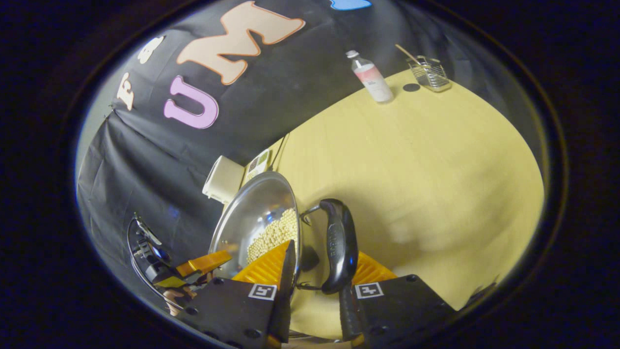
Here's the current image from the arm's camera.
camera range to the small dark disc near column 411, row 88:
32.3 cm
shallower of the surface at column 192, row 194 and the surface at column 424, row 154:
the surface at column 424, row 154
the bottle near column 372, row 79 camera distance:
30.4 cm
the pot near column 257, row 219 camera range:
26.8 cm
